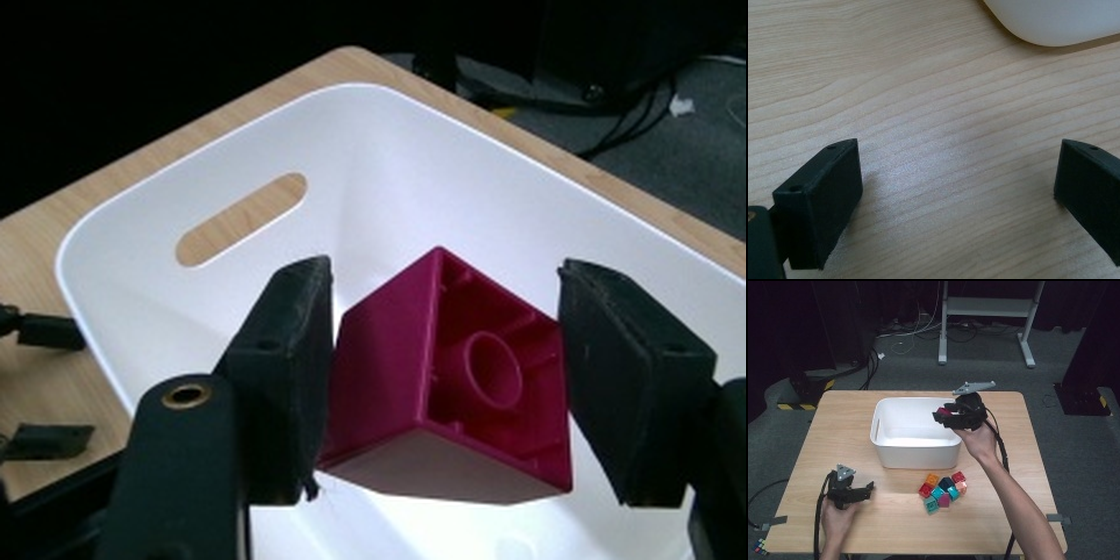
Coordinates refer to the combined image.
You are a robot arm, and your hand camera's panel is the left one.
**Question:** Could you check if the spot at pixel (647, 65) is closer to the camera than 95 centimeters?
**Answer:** no

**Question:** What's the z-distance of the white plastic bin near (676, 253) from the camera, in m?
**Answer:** The depth is 0.202 meters.

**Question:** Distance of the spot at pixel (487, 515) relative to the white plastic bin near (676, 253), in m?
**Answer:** Close to 0.166 meters.

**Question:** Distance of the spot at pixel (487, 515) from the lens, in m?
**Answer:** The spot at pixel (487, 515) sits about 0.284 meters away.

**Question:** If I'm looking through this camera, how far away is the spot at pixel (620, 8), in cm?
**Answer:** Maybe 138.9 centimeters.

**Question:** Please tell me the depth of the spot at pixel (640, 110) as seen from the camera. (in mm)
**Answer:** It's roughly 1555 millimeters from the lens.

